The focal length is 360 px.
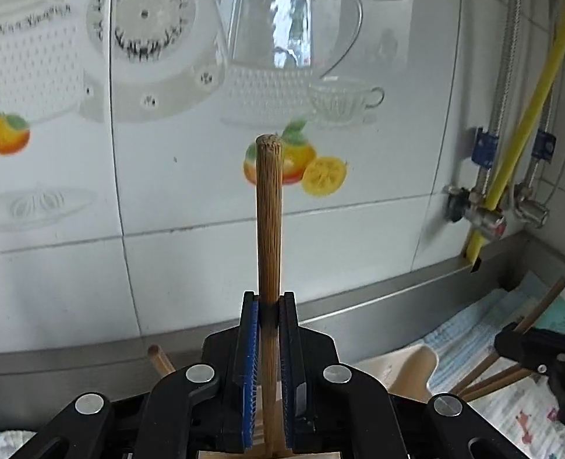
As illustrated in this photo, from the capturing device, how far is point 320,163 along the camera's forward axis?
308mm

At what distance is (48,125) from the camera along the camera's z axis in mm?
197

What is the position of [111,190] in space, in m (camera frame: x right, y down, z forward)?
(-0.124, -0.027, 0.240)

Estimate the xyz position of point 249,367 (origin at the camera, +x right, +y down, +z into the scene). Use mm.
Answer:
(-8, 34, 85)

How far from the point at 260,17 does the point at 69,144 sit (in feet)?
0.532

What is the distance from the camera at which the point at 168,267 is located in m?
0.291

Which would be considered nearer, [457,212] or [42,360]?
[42,360]

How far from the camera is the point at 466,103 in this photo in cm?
35.5

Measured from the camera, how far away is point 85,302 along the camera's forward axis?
27.0cm

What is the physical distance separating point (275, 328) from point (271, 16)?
0.218 metres

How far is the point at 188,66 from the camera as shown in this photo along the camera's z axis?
8.78 inches

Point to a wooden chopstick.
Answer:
(269, 208)

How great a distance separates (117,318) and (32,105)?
0.636ft

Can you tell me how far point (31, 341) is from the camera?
26.1 centimetres

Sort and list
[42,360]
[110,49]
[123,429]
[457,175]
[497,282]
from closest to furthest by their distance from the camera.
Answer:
[123,429] → [110,49] → [42,360] → [457,175] → [497,282]

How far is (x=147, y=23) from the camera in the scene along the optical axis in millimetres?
196

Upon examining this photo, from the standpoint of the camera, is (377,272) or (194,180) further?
(377,272)

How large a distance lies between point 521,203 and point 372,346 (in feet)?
0.973
